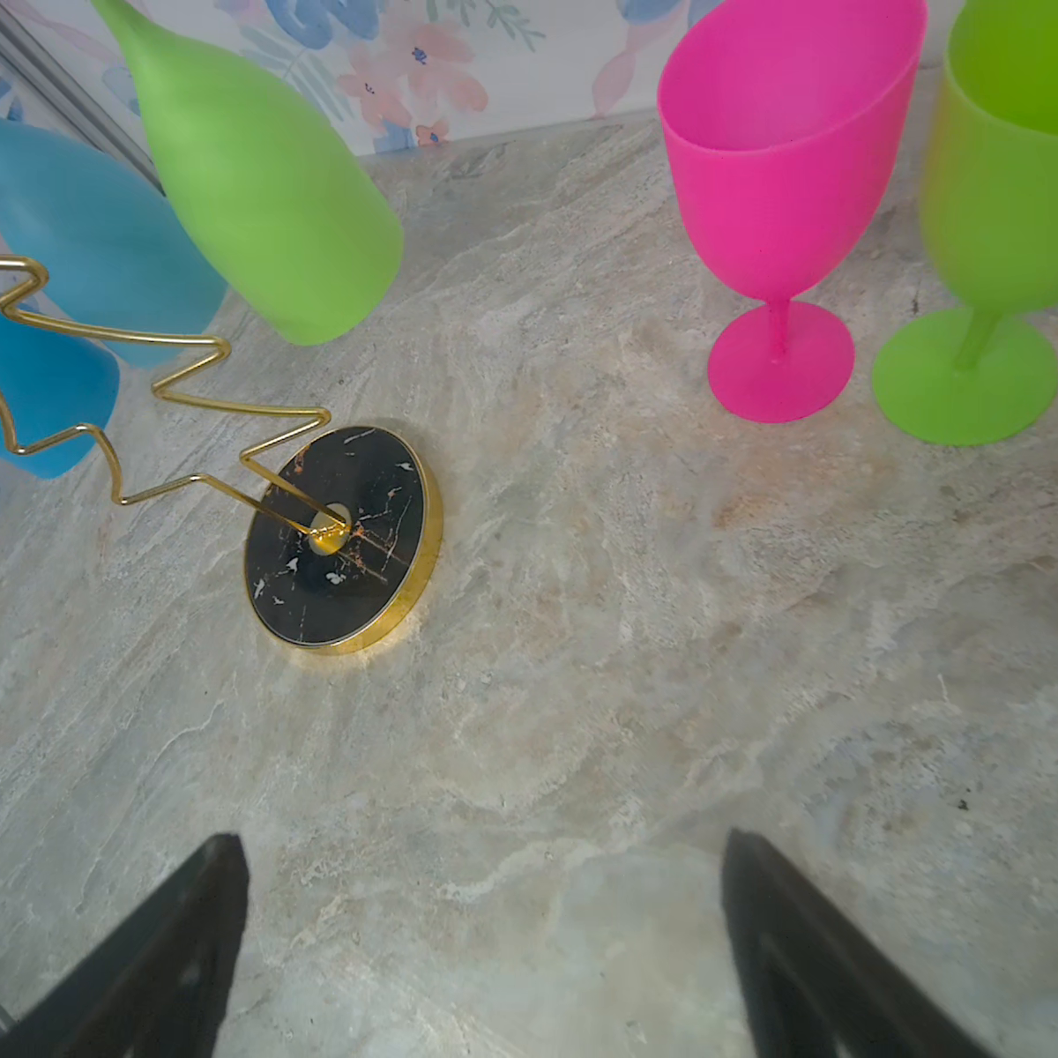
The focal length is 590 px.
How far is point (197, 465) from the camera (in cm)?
52.6
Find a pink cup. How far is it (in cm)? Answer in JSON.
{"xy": [784, 90], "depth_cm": 23.9}
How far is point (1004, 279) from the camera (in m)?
0.204
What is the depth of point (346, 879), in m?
0.342
